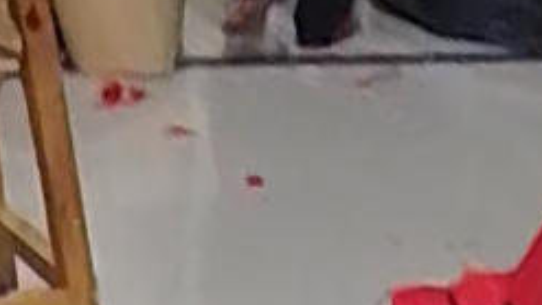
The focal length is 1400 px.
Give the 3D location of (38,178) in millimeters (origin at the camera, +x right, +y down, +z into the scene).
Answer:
(-256, 29, 1559)

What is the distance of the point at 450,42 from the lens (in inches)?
95.97

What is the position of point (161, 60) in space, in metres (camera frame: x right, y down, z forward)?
(-0.185, -0.156, 2.392)

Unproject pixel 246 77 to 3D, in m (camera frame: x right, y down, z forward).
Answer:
(-0.038, -0.117, 2.215)

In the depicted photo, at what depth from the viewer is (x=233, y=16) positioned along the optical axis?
2.74 metres

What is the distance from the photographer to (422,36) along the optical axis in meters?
2.53

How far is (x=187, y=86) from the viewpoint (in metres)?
2.30

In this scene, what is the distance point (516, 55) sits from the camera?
2344mm

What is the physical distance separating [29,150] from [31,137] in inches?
0.59

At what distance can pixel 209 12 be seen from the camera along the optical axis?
266.1 cm

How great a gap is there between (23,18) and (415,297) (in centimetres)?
61.2

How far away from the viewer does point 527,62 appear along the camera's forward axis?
2.38 meters

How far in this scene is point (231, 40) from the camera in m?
2.72

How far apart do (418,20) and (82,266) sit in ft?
3.95

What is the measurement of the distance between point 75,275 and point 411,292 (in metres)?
0.44

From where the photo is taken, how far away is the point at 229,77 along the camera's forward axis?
2.25 metres

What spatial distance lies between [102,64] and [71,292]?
0.91m
